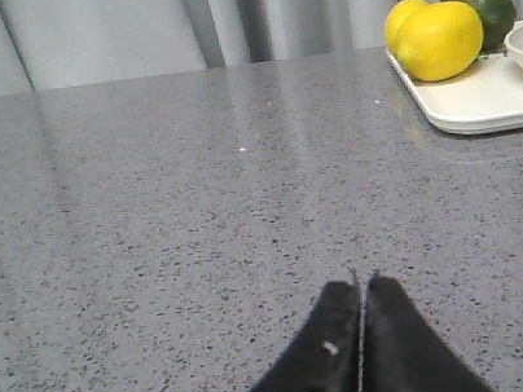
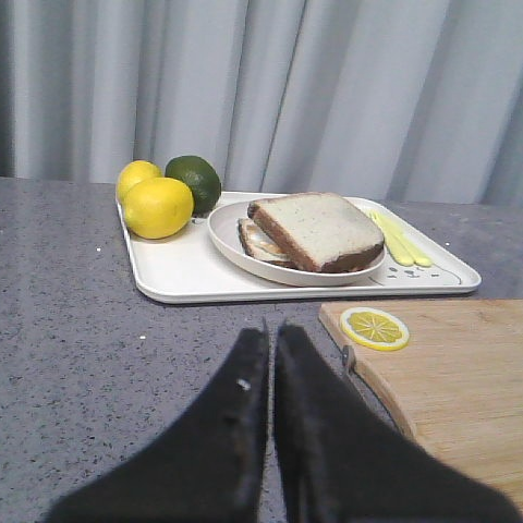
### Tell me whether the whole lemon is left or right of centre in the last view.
Left.

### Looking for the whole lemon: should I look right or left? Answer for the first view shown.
Right.

